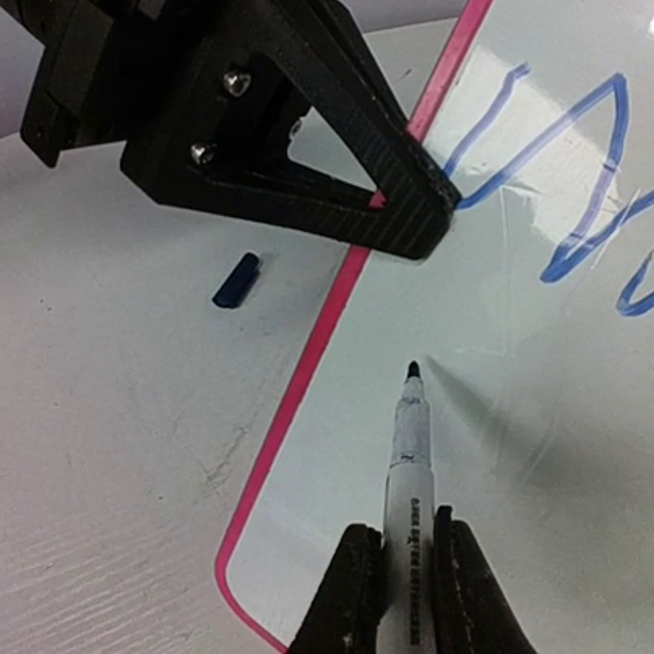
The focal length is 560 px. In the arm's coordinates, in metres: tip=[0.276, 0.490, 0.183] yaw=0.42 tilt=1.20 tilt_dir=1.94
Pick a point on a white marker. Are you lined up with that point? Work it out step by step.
White marker: pixel (406, 628)
Spot straight below the gripper: (415, 545)
Offset right in the image ≈ -0.003 m
Offset up in the image ≈ -0.017 m
Image right, in the arm's axes = (cos(yaw), sin(yaw)) = (cos(0.42), sin(0.42)) = (0.913, 0.408)
Image up, in the arm's axes = (-sin(yaw), cos(yaw)) = (-0.408, 0.913)
Move = offset right × image right + offset up × image up = -0.003 × (0.913, 0.408) + (-0.017) × (-0.408, 0.913) = (0.004, -0.017) m
New position = tip + move = (0.276, 0.490) + (0.004, -0.017) = (0.280, 0.473) m
Length of the move = √(0.004² + (-0.017)²) = 0.017 m
Lined up (within 0.02 m)? 0.017 < 0.02, so yes
